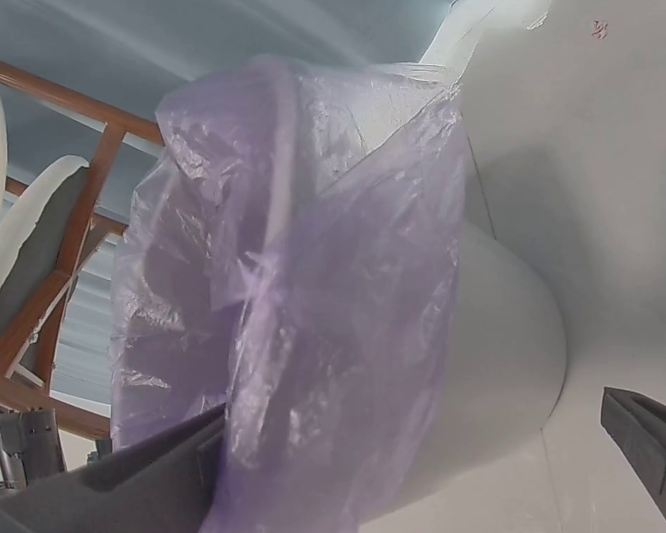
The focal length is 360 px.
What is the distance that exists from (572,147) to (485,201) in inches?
4.19

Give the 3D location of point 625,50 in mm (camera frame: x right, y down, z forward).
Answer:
(263, -203, 229)

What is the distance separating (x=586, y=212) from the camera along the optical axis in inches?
9.43

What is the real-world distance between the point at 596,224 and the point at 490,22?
1.332ft

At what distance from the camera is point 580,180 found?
0.251 meters

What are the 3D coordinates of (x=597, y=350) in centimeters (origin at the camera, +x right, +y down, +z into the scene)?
(17.8, 6.3, 20.6)

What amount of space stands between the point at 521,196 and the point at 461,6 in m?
0.404

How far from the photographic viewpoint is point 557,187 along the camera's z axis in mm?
271

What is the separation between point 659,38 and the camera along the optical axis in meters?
0.197

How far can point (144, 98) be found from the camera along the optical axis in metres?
0.620

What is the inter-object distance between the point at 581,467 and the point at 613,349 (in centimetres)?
8.5

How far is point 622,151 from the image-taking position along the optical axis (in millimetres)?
219

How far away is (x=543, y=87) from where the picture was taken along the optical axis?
1.034 ft

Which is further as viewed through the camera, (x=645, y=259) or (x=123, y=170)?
(x=123, y=170)

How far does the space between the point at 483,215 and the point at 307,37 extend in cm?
40.7

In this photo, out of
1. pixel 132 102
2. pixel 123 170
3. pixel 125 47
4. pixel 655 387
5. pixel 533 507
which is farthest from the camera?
pixel 123 170

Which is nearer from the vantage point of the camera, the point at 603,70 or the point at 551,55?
the point at 603,70

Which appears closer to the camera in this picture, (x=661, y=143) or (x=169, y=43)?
(x=661, y=143)

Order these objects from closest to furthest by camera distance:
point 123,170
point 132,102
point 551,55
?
point 551,55
point 132,102
point 123,170

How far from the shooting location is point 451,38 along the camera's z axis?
511 millimetres

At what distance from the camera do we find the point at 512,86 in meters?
0.361

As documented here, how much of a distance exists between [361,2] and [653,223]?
476mm

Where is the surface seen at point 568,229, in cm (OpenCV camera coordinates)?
(18.8, -2.7, 25.1)
